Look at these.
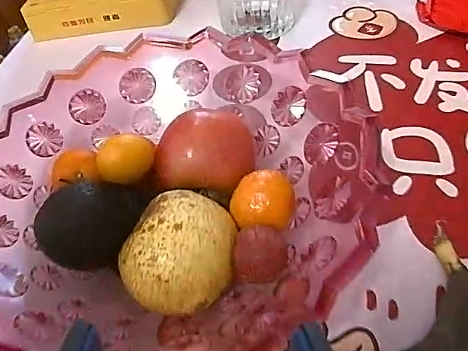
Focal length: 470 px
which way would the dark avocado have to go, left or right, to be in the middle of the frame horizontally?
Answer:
right
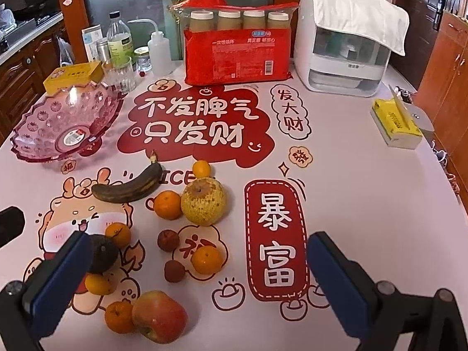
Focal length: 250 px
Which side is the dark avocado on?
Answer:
left
